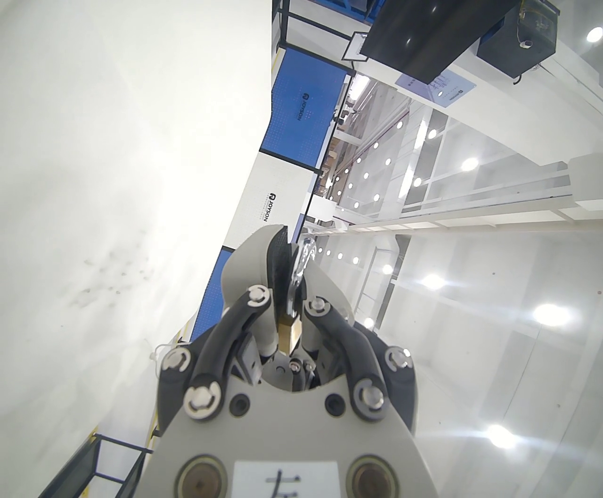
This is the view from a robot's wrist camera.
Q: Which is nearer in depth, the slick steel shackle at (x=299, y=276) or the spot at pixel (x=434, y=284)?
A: slick steel shackle at (x=299, y=276)
